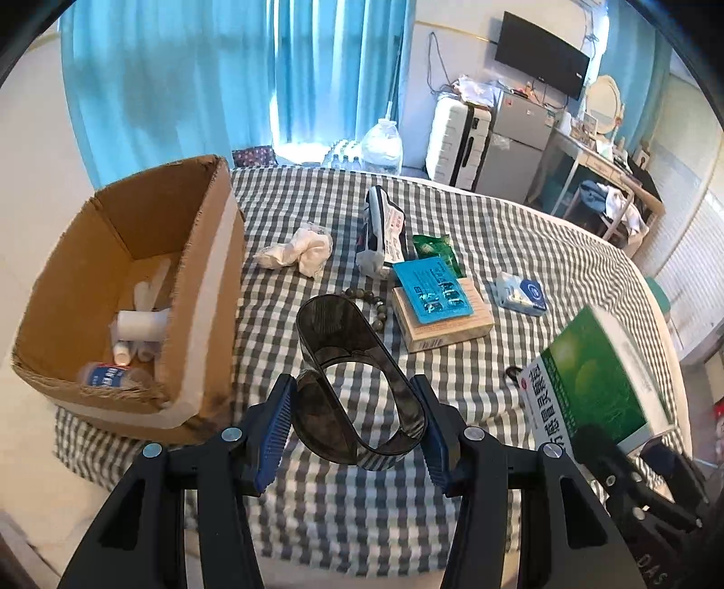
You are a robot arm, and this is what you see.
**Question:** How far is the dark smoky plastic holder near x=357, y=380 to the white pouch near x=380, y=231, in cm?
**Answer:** approximately 16.6 cm

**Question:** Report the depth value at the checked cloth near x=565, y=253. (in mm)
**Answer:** approximately 370 mm

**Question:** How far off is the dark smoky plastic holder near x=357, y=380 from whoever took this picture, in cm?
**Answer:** approximately 27.2 cm

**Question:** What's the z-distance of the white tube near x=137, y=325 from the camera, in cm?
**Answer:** approximately 21.7 cm

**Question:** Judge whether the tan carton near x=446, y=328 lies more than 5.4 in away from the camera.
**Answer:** yes

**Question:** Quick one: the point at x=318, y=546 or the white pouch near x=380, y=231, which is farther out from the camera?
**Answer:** the white pouch near x=380, y=231

